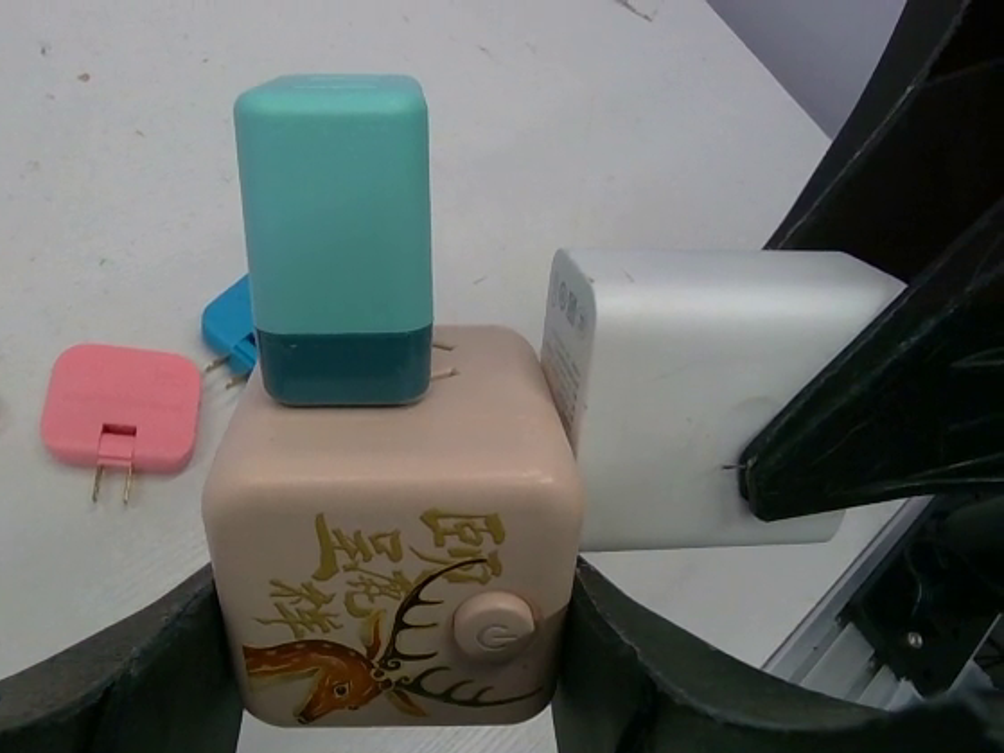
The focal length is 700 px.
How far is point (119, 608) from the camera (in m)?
0.297
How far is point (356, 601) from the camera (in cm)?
10.4
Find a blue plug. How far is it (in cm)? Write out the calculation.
Location: (227, 318)
Edge pixels: (223, 293), (232, 371)
Size in pixels = √((232 − 223)² + (371 − 293)²) = 79 px
Actual size ≈ 4.0 cm
Distance = focal length × actual size / size in pixels = 700 × 4.0 / 79 = 35.4 cm
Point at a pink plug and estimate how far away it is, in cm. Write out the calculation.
Location: (119, 408)
Edge pixels: (43, 416), (195, 433)
Size in pixels = √((195 − 43)² + (433 − 416)²) = 153 px
Actual size ≈ 6.4 cm
Distance = focal length × actual size / size in pixels = 700 × 6.4 / 153 = 29.3 cm
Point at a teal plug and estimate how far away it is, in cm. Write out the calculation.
Location: (331, 144)
Edge pixels: (330, 76), (340, 405)
Size in pixels = √((340 − 330)² + (405 − 76)²) = 329 px
Actual size ≈ 4.6 cm
Distance = focal length × actual size / size in pixels = 700 × 4.6 / 329 = 9.8 cm
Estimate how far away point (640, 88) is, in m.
0.547
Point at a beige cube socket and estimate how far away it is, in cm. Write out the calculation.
Location: (396, 543)
Edge pixels: (205, 526), (581, 526)
Size in pixels = 581 − 205 = 376 px
Actual size ≈ 5.4 cm
Distance = focal length × actual size / size in pixels = 700 × 5.4 / 376 = 10.1 cm
